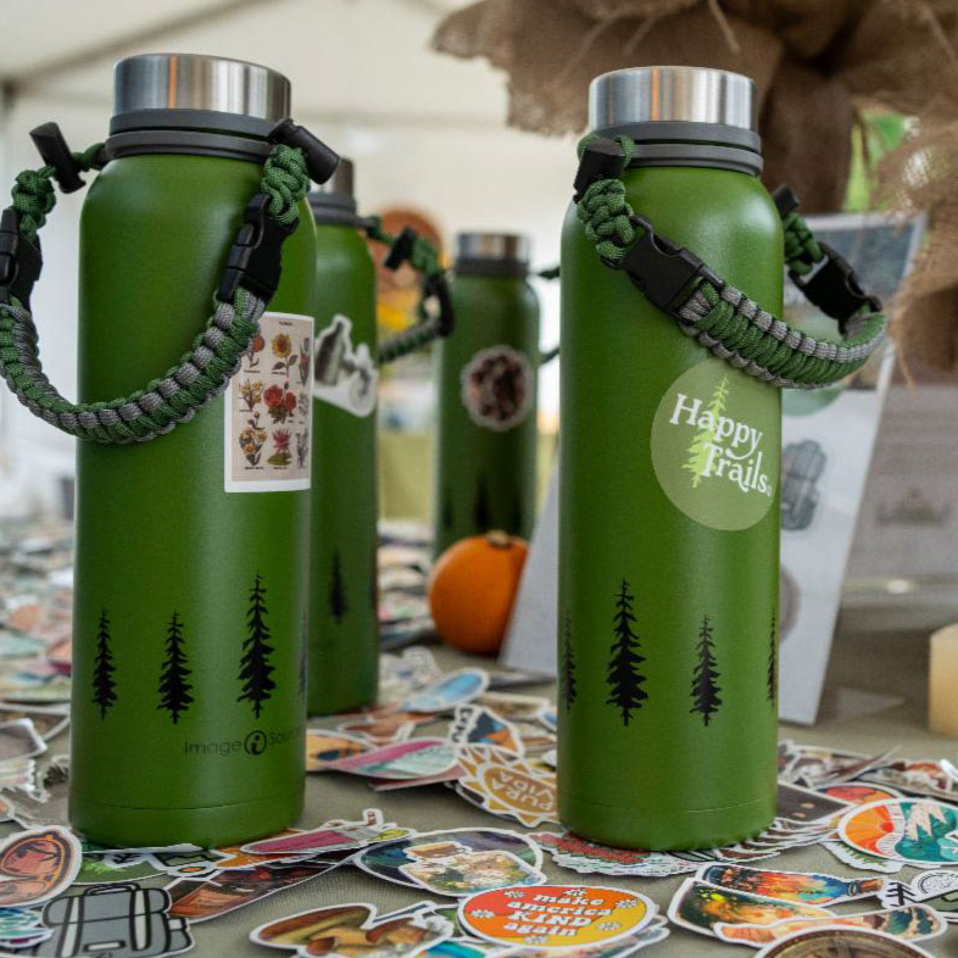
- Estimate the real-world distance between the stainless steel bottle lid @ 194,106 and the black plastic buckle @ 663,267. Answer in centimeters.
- 17.6 cm
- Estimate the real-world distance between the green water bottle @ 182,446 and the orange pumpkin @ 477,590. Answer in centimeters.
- 33.2 cm
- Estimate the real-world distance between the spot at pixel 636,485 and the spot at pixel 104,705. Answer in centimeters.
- 20.8 cm
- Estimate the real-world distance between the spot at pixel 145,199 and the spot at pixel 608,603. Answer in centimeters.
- 21.8 cm
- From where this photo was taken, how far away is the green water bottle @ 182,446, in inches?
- 24.1 in
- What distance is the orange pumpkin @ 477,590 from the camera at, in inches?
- 36.6 in
